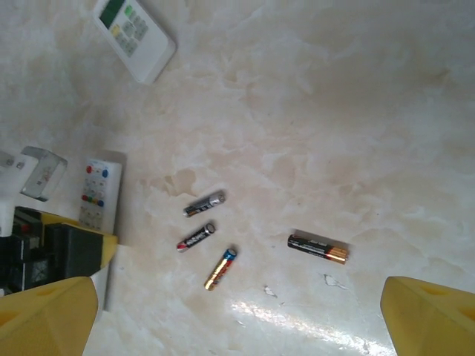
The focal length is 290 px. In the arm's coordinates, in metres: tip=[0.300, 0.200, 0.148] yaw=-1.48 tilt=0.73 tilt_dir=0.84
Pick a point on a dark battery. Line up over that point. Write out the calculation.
Dark battery: at (315, 248)
Where the gripper would land: (337, 238)
Error right in the image ≈ -0.014 m
Error up in the image ≈ -0.007 m
Image right, in the arm's axes = (cos(yaw), sin(yaw)) = (cos(-1.48), sin(-1.48)) = (0.091, -0.996)
Image up, in the arm's axes = (-sin(yaw), cos(yaw)) = (0.996, 0.091)
Move = error right × image right + error up × image up = -0.014 × (0.091, -0.996) + (-0.007) × (0.996, 0.091) = (-0.008, 0.013) m
Goal = tip + move = (0.300, 0.200) + (-0.008, 0.013) = (0.292, 0.213) m
Length of the move = √((-0.008)² + 0.013²) = 0.015 m
Already lined up (within 0.02 m)? 0.015 < 0.02, so yes
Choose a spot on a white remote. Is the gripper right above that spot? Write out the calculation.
White remote: at (144, 47)
Where the gripper would land: (337, 238)
Error right in the image ≈ -0.179 m
Error up in the image ≈ 0.182 m
Image right, in the arm's axes = (cos(yaw), sin(yaw)) = (cos(-1.48), sin(-1.48)) = (0.091, -0.996)
Image up, in the arm's axes = (-sin(yaw), cos(yaw)) = (0.996, 0.091)
Move = error right × image right + error up × image up = -0.179 × (0.091, -0.996) + 0.182 × (0.996, 0.091) = (0.165, 0.195) m
Goal = tip + move = (0.300, 0.200) + (0.165, 0.195) = (0.465, 0.395) m
Length of the move = √(0.165² + 0.195²) = 0.255 m
Lined up (within 0.02 m)? 0.255 ≥ 0.02, so no
